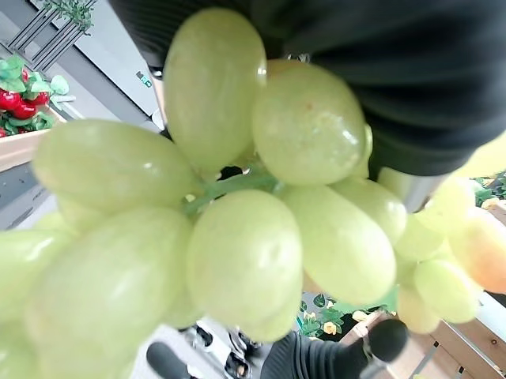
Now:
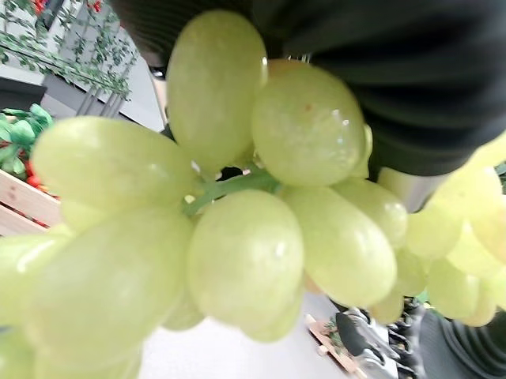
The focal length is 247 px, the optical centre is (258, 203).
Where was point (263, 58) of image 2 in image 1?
moved
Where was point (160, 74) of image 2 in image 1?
on the gripper
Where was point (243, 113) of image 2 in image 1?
moved
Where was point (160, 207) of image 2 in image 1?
moved
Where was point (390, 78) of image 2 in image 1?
on the gripper
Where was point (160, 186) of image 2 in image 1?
moved
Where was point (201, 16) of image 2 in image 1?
on the gripper
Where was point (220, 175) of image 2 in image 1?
on the gripper
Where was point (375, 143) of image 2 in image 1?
on the gripper
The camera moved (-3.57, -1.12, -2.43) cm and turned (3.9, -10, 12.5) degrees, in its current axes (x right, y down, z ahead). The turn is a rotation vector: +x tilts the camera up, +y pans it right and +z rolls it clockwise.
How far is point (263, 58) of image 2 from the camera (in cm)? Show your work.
In image 1: it moved, so can't triangulate
Depth ~ 5.7 cm
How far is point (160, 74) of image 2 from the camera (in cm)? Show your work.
In image 1: it moves with the camera, so can't triangulate
Depth ~ 8.1 cm
